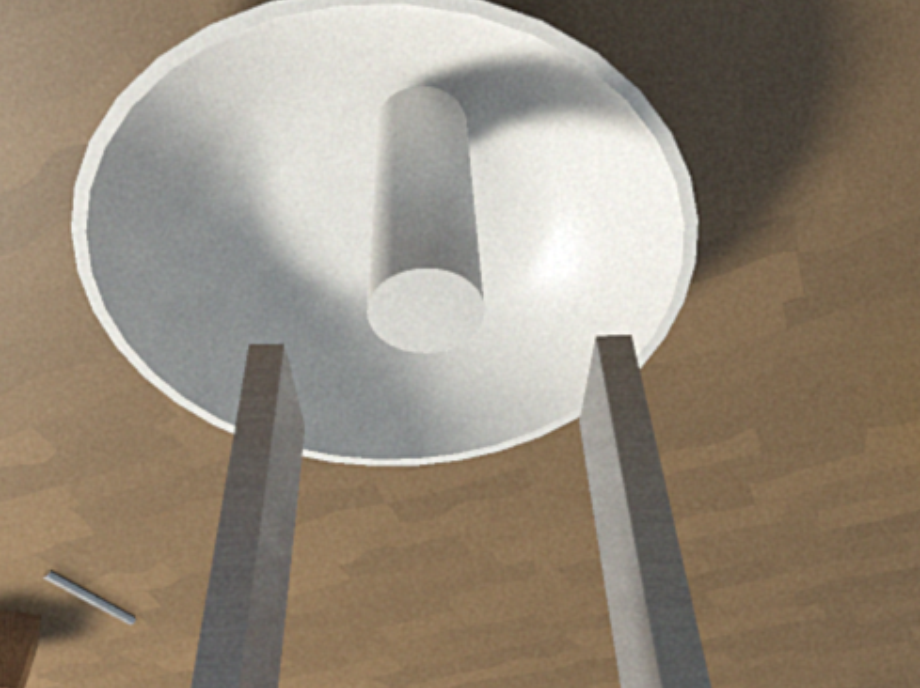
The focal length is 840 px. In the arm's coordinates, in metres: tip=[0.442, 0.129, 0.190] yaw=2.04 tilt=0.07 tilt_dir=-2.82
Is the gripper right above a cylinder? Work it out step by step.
Cylinder: pixel (424, 226)
Going straight down, the gripper lands at: (428, 81)
Error right in the image ≈ -0.002 m
Error up in the image ≈ 0.000 m
Image right, in the arm's axes = (cos(yaw), sin(yaw)) = (cos(2.04), sin(2.04)) = (-0.452, 0.892)
Image up, in the arm's axes = (-sin(yaw), cos(yaw)) = (-0.892, -0.452)
Move = error right · image right + error up · image up = -0.002 · (-0.452, 0.892) + 0.000 · (-0.892, -0.452) = (0.001, -0.002) m
New position = tip + move = (0.442, 0.129) + (0.001, -0.002) = (0.443, 0.127) m
Distance to move = √(0.001² + (-0.002)²) = 0.002 m
Lined up (within 0.02 m)? 0.002 < 0.02, so yes
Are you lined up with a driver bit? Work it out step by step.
Driver bit: pixel (89, 596)
Going straight down, the gripper lands at: (428, 81)
Error right in the image ≈ -0.155 m
Error up in the image ≈ -0.239 m
Image right, in the arm's axes = (cos(yaw), sin(yaw)) = (cos(2.04), sin(2.04)) = (-0.452, 0.892)
Image up, in the arm's axes = (-sin(yaw), cos(yaw)) = (-0.892, -0.452)
Move = error right · image right + error up · image up = -0.155 · (-0.452, 0.892) + (-0.239) · (-0.892, -0.452) = (0.283, -0.030) m
New position = tip + move = (0.442, 0.129) + (0.283, -0.030) = (0.725, 0.099) m
Distance to move = √(0.283² + (-0.030)²) = 0.285 m
Lined up (within 0.02 m)? 0.285 ≥ 0.02, so no
